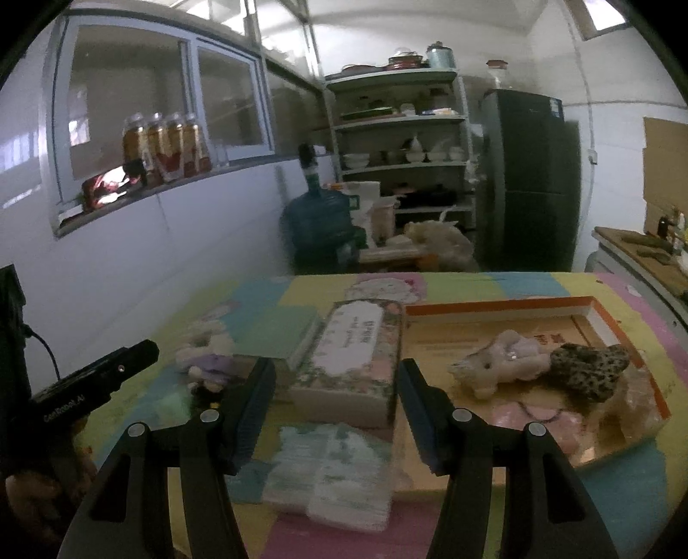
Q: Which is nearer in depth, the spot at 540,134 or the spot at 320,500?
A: the spot at 320,500
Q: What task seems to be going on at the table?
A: Sorting items into a shallow box
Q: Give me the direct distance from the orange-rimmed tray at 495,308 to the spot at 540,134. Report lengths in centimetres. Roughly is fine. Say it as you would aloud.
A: one hundred seventy-six centimetres
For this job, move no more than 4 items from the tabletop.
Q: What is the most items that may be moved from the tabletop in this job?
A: No more than 4 items may be moved.
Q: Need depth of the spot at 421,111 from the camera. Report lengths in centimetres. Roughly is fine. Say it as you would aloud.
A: one hundred sixty-five centimetres
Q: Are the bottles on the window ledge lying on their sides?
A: No, they are standing upright.
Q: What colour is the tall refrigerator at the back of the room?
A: The refrigerator is a dark grey or black colour.
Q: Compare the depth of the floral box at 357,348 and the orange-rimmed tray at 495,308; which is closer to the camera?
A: the floral box
